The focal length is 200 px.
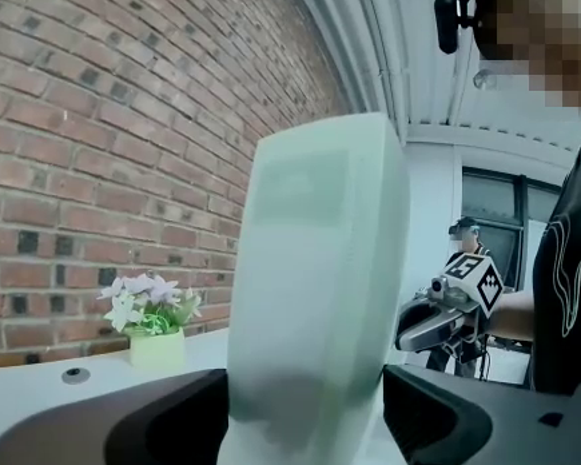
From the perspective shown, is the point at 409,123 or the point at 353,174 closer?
the point at 353,174

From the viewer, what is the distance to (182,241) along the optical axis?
21.30 inches

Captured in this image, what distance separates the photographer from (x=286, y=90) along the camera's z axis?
2.938ft

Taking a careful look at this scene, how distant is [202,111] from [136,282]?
0.501 metres

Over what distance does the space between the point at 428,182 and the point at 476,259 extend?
7.486 feet

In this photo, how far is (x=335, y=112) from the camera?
144.5cm

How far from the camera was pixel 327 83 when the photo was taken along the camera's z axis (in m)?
1.280

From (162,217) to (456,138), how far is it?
293.2 centimetres

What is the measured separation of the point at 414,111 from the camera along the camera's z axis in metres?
2.002

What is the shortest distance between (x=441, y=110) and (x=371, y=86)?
3.546ft

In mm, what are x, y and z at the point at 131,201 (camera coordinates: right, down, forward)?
(-371, -85, 418)

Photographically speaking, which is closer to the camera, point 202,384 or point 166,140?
point 202,384

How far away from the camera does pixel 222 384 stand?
0.068 metres

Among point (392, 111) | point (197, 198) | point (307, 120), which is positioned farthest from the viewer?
point (392, 111)

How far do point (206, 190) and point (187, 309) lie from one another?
35.3cm

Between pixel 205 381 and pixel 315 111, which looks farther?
pixel 315 111

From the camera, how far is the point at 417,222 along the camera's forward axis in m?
1.932

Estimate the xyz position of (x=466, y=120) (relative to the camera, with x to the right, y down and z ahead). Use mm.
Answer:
(2011, -1432, 1781)

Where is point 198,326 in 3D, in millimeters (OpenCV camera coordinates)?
(-303, 292, 576)

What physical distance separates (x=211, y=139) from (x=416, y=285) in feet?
6.781

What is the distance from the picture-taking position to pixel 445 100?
1.684 metres

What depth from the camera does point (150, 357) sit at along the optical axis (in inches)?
12.42

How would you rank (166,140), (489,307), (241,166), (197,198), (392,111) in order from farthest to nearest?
(392,111)
(241,166)
(197,198)
(166,140)
(489,307)
